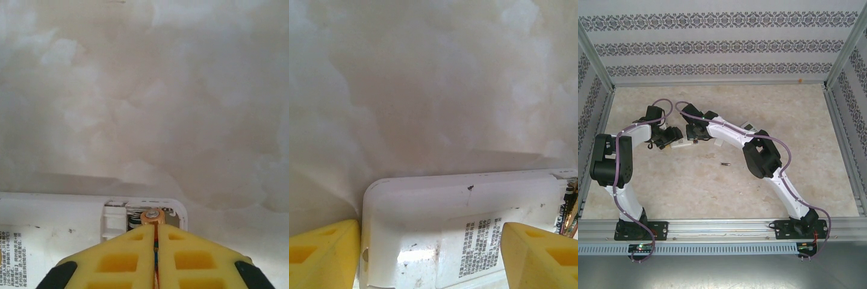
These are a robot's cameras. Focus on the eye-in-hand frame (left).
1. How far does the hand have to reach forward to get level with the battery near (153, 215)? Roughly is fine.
1 cm.
